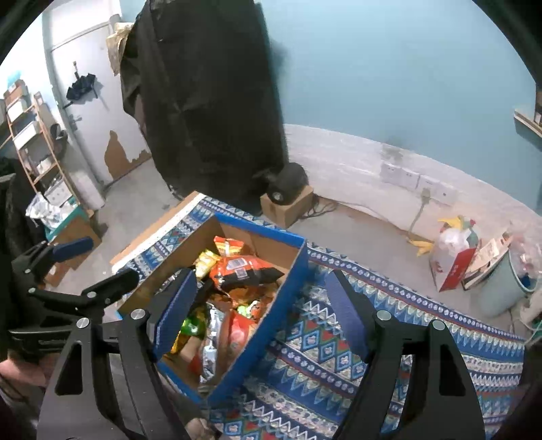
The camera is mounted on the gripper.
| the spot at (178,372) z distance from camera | 24.1 cm. |
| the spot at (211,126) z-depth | 69.5 cm. |
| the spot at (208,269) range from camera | 42.1 cm. |
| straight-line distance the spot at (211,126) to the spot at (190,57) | 27.6 cm. |
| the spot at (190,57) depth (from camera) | 51.1 cm. |
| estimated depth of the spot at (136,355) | 5.0 cm. |
